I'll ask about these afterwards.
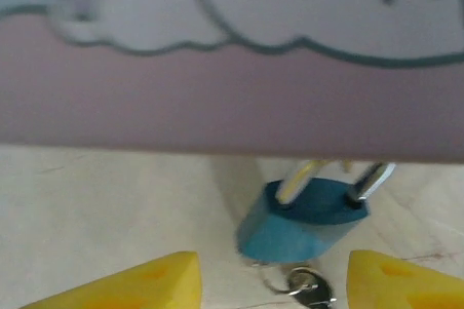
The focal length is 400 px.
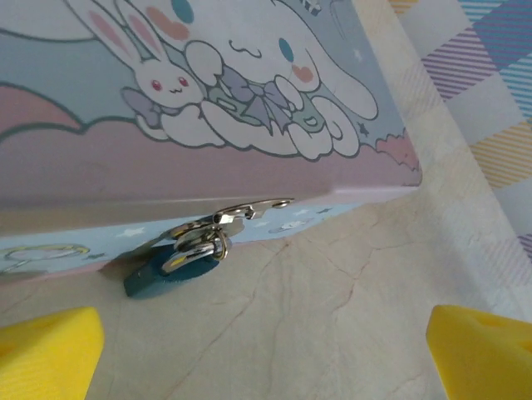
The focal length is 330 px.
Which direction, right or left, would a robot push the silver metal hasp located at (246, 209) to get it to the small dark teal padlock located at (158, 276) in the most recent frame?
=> Left.
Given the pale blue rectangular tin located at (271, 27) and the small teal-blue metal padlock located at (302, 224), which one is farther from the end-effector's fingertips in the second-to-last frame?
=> The pale blue rectangular tin.
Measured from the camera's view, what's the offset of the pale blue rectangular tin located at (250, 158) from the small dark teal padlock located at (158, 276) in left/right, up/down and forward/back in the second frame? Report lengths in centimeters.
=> 3.0 cm right, 3.3 cm up and 2.8 cm back.
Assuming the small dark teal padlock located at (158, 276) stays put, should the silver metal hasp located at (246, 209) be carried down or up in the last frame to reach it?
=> Down.
